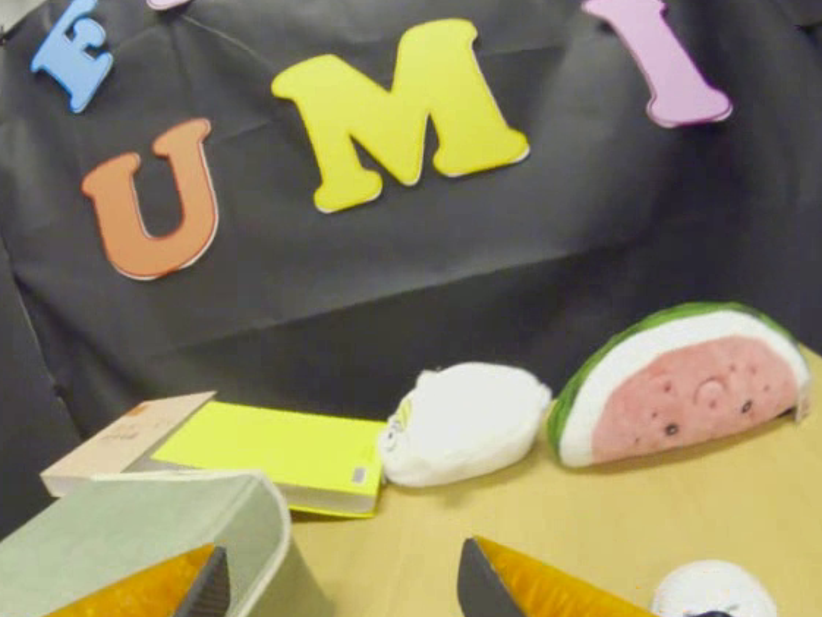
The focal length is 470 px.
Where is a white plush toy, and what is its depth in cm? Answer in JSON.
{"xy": [463, 425], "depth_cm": 44.4}
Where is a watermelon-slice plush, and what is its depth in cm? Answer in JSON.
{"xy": [685, 387], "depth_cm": 35.4}
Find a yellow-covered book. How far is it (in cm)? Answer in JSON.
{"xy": [273, 450], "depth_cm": 51.1}
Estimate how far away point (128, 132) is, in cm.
81.2
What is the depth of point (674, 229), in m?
0.58
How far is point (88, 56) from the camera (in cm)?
76.8
